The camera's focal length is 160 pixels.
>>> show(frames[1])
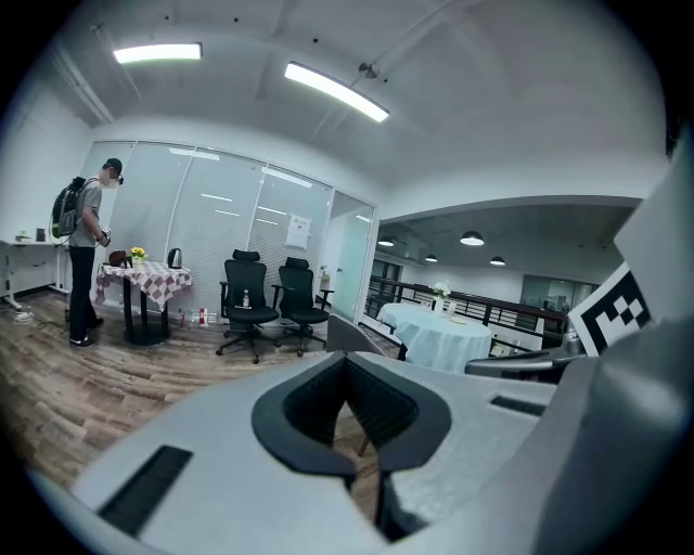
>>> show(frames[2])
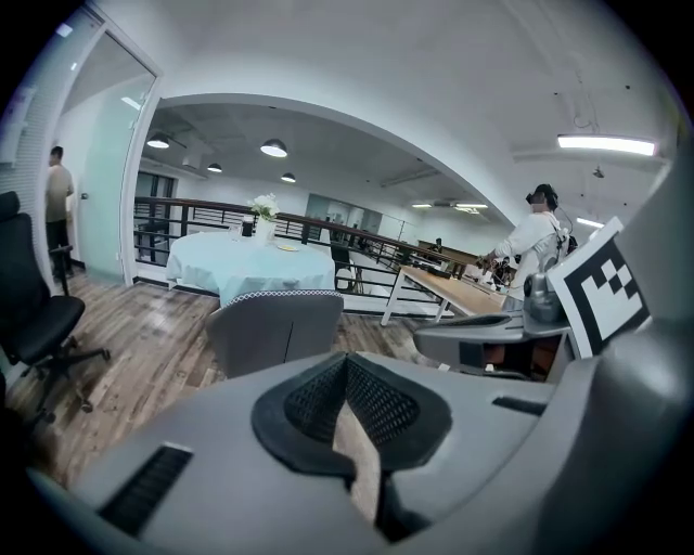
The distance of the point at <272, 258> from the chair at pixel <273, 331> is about 52 cm.
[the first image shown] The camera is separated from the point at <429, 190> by 228 cm.
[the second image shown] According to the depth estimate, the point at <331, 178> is 569 cm from the camera.
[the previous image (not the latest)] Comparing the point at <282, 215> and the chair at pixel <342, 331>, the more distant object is the point at <282, 215>.
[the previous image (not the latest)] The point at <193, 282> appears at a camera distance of 164 cm.
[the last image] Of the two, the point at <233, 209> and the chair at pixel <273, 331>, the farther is the point at <233, 209>.
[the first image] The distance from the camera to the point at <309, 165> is 231 cm.
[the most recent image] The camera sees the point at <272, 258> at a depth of 81 cm.
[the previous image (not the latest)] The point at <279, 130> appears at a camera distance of 196 cm.
